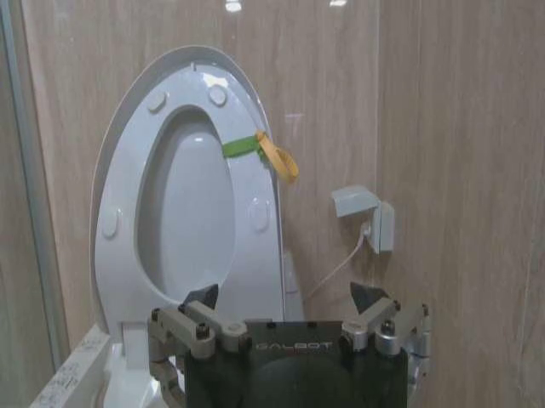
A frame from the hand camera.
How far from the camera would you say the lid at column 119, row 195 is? 54.1 centimeters
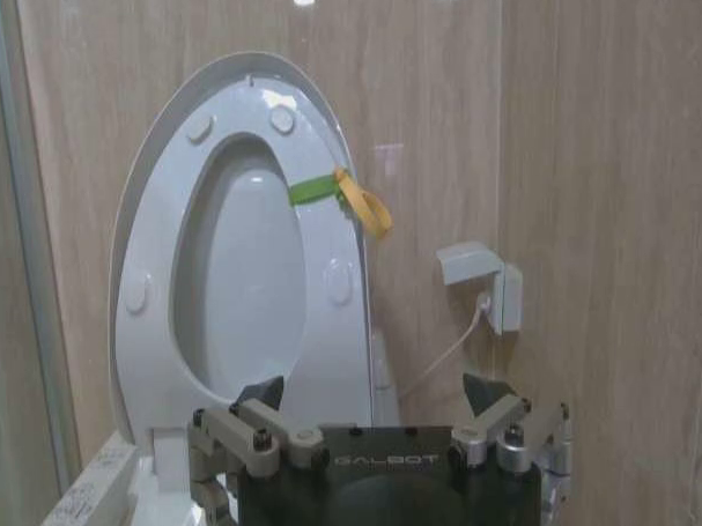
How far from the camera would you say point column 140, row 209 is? 56.1 centimeters
